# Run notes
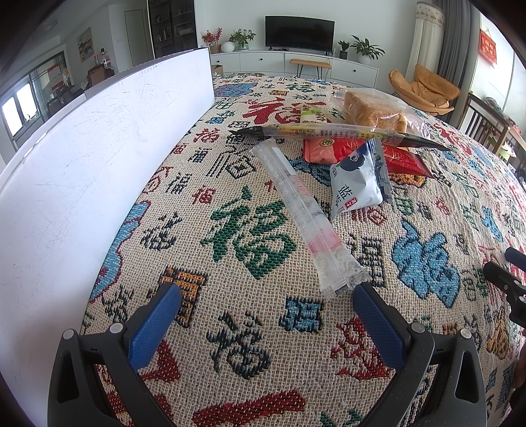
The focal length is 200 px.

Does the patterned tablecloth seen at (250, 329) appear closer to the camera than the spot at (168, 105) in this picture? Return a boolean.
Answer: true
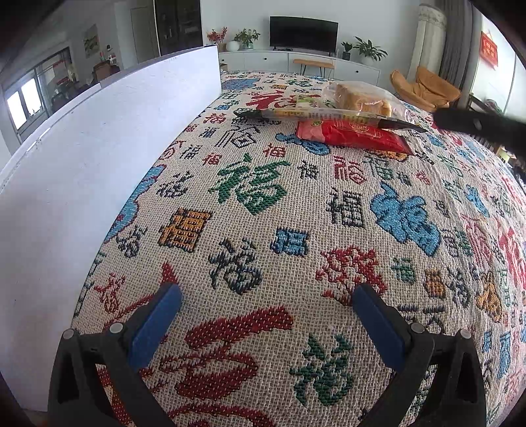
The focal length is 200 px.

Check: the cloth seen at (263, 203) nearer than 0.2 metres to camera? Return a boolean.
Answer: true
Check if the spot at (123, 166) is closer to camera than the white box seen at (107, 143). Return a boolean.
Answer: false
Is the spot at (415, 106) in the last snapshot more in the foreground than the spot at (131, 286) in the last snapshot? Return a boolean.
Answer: false
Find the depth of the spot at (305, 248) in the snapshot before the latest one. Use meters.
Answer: ~0.126 metres
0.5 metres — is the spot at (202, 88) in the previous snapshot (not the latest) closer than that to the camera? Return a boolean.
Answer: true
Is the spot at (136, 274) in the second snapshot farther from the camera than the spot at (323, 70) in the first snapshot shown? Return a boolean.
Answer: false
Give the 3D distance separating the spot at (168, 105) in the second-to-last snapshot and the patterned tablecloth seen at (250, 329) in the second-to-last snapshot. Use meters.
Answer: ~0.211 metres
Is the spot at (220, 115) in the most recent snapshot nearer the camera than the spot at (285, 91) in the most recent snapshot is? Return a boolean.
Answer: true
